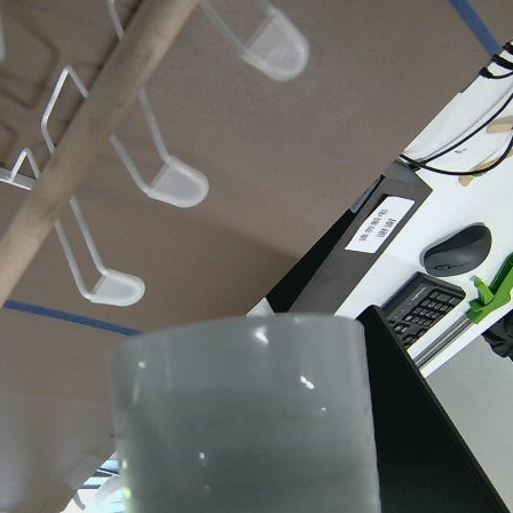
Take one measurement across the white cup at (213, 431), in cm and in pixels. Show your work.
Actual size ≈ 6.3 cm
Edges: (115, 438), (371, 421)
Size in pixels = sqrt((371 - 115)^2 + (438 - 421)^2) = 257 px
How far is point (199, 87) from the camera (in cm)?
37.3
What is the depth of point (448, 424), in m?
0.480
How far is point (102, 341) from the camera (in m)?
0.529
